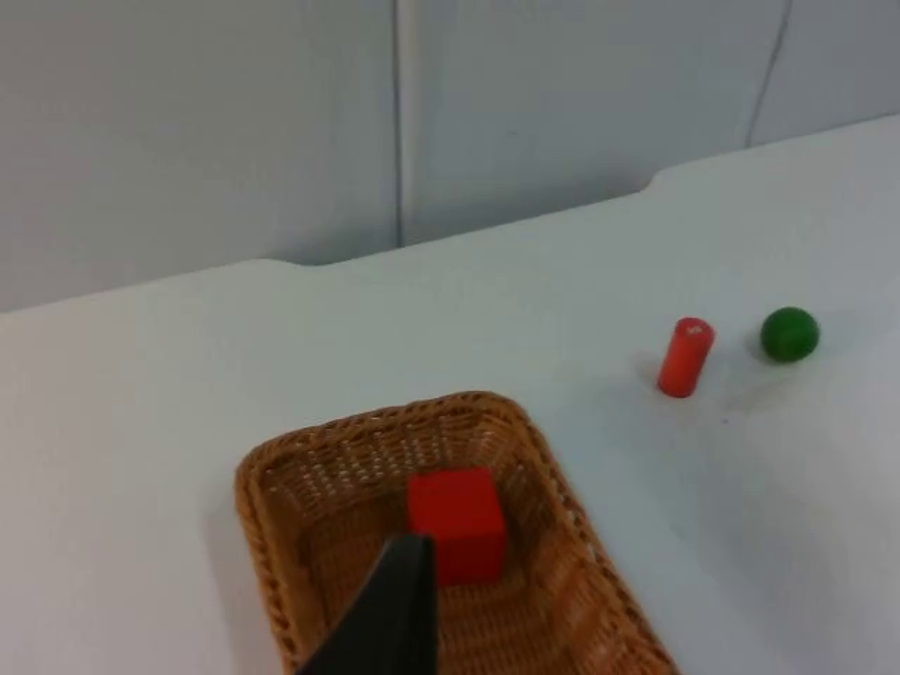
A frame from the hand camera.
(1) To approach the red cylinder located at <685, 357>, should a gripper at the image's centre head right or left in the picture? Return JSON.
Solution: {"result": "right"}
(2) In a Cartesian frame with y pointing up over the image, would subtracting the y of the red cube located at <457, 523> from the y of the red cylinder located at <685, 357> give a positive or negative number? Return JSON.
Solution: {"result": "positive"}
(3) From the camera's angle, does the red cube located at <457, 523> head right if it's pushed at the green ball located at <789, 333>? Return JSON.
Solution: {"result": "yes"}
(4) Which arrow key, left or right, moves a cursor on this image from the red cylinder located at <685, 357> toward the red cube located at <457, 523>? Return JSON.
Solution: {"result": "left"}
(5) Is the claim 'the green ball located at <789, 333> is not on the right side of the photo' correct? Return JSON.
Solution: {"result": "no"}
